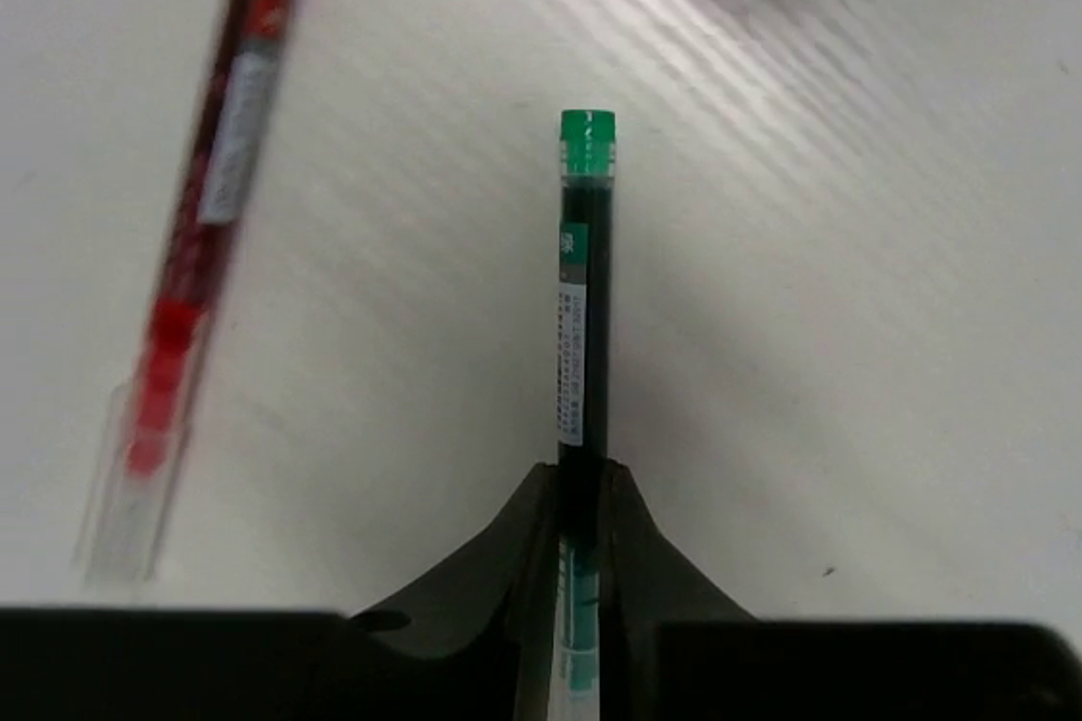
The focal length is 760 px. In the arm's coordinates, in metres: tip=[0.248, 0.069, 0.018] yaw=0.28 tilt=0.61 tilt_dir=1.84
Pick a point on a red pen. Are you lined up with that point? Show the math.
Red pen: at (147, 433)
Where the gripper would land, going straight down: (584, 466)
Offset right in the picture ≈ -0.088 m
Offset up in the picture ≈ 0.008 m
Picture right, in the arm's axes = (cos(yaw), sin(yaw)) = (cos(0.28), sin(0.28)) = (0.961, 0.276)
Picture up, in the arm's axes = (-sin(yaw), cos(yaw)) = (-0.276, 0.961)
Move = offset right * picture right + offset up * picture up = -0.088 * (0.961, 0.276) + 0.008 * (-0.276, 0.961) = (-0.087, -0.017) m
New position = tip + move = (0.248, 0.069) + (-0.087, -0.017) = (0.161, 0.052) m
Distance to move = sqrt((-0.087)^2 + (-0.017)^2) = 0.089 m
Lined up (within 0.02 m)? 0.089 >= 0.02, so no
